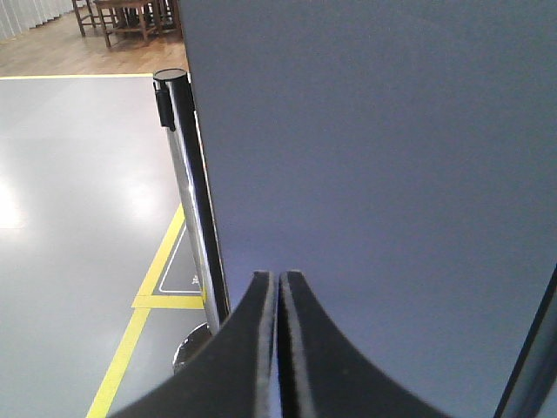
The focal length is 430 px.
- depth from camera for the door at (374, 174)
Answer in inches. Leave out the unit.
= 16.1
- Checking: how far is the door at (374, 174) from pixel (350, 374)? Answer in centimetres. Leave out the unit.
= 35.0
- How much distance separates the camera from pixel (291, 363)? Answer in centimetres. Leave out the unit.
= 8.1
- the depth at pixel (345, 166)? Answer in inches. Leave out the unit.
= 16.0
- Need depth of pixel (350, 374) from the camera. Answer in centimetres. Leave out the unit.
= 7.1
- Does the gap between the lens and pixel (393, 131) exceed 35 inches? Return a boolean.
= False
